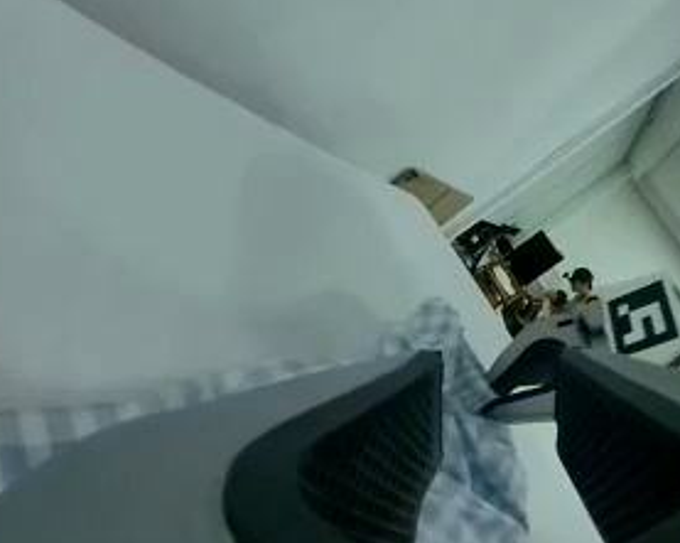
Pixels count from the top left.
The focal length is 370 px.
Which one is more distant from the lens: the point at x=389, y=406 or the point at x=239, y=288? Reply in plain English.
The point at x=239, y=288, by depth.
Farther one, the point at x=612, y=185 or the point at x=531, y=128? Reply in plain English.
The point at x=612, y=185, it's more distant.
If I'm looking through this camera, how far away is the point at x=347, y=42? Give it in mm. Reply in plain English.
Close to 495 mm.
What is the distance between the camera and the point at x=398, y=148? Give it in mm. Reply in plain English.
Roughly 864 mm.
